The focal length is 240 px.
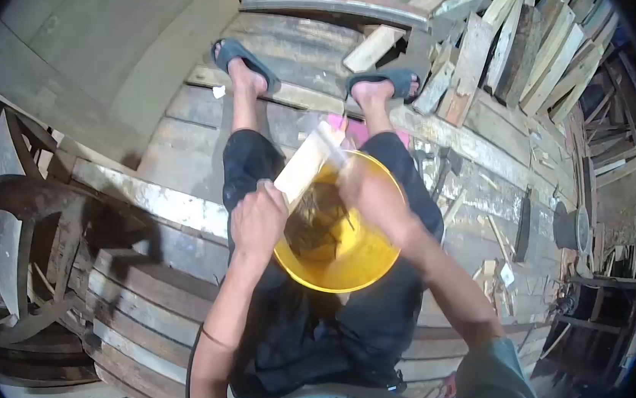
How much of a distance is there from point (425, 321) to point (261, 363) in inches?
22.38

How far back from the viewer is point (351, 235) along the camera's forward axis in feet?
2.163

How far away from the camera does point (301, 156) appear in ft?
1.238

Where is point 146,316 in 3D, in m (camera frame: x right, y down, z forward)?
(-0.452, 0.312, 0.439)

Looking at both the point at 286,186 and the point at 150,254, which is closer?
the point at 286,186

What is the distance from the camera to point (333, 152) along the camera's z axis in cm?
36.6

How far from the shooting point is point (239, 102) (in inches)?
22.84

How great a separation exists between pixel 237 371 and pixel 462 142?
3.279 feet

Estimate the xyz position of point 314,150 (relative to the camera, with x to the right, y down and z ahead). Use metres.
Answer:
(-0.005, -0.079, 0.381)

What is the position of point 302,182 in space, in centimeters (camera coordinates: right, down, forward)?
(-2.5, -2.7, 37.6)

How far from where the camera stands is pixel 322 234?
64.4 cm

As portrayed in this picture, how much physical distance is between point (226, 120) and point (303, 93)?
261mm

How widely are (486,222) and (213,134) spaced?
1.029 metres

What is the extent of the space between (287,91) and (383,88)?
307mm

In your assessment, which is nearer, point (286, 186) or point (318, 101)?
point (286, 186)

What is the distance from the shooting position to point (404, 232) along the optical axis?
30.6 centimetres

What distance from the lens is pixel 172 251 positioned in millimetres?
582

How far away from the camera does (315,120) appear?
2.300ft

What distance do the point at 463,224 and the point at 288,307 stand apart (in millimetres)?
676

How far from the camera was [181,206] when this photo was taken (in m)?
0.603
